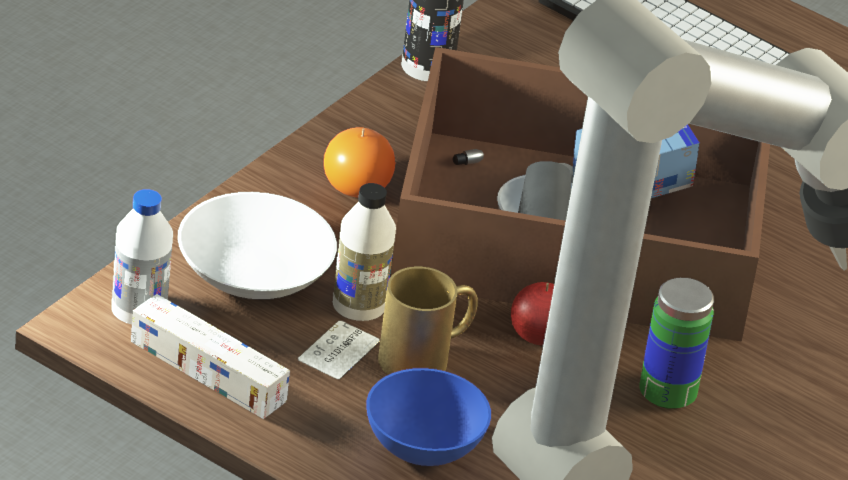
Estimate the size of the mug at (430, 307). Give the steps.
Physical size: about 10.8 cm
Edge pixels: (423, 367), (435, 269)
Apparent size = sqrt((435 - 423)^2 + (367 - 269)^2) = 99 px
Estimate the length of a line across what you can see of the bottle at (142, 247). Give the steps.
Physical size: about 13.3 cm
Edge pixels: (139, 305), (147, 189)
Apparent size = sqrt((147 - 139)^2 + (305 - 189)^2) = 116 px
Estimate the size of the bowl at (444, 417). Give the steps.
Physical size: about 12.9 cm
Edge pixels: (368, 417), (490, 417)
Apparent size = 490 - 368 = 122 px
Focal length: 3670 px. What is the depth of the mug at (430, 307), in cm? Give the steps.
Depth = focal length * physical size / apparent size = 3670 * 10.8 / 99 = 400.4 cm
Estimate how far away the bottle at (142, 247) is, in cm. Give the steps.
Depth = focal length * physical size / apparent size = 3670 * 13.3 / 116 = 420.8 cm
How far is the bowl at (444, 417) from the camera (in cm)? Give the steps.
Depth = focal length * physical size / apparent size = 3670 * 12.9 / 122 = 388.1 cm
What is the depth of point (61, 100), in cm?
556.2
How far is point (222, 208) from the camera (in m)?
4.146
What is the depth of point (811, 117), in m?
3.534
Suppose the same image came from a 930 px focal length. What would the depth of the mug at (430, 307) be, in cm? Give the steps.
Depth = focal length * physical size / apparent size = 930 * 10.8 / 99 = 101.5 cm
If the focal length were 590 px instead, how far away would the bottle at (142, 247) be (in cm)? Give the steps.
Depth = focal length * physical size / apparent size = 590 * 13.3 / 116 = 67.6 cm
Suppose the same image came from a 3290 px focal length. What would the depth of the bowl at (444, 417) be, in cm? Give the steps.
Depth = focal length * physical size / apparent size = 3290 * 12.9 / 122 = 347.9 cm
